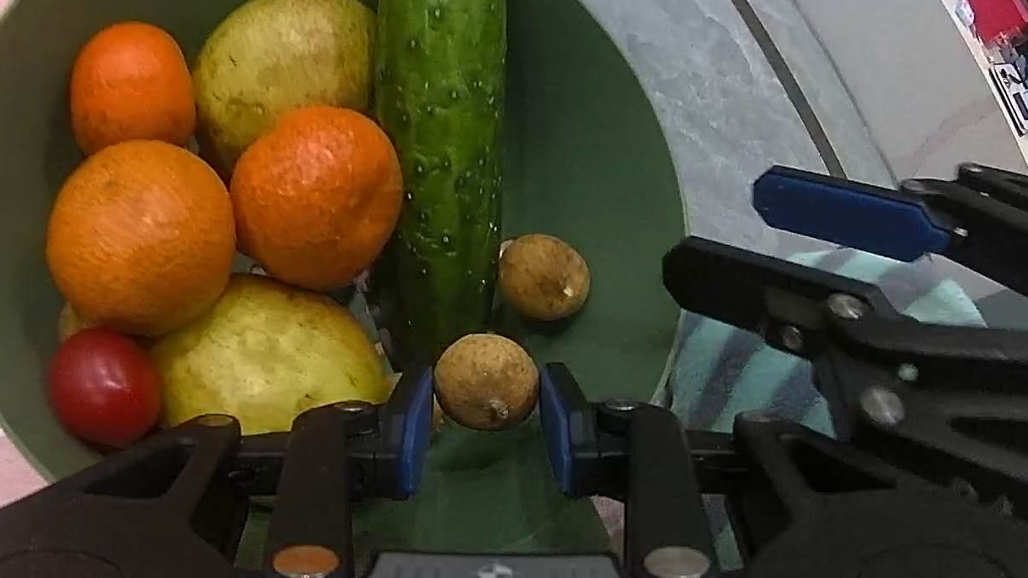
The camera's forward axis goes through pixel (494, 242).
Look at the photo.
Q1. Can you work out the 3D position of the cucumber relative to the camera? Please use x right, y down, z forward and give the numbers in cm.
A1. (-1.4, -3.2, 16.6)

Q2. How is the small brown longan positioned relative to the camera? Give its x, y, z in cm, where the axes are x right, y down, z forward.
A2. (1.4, 1.5, 18.6)

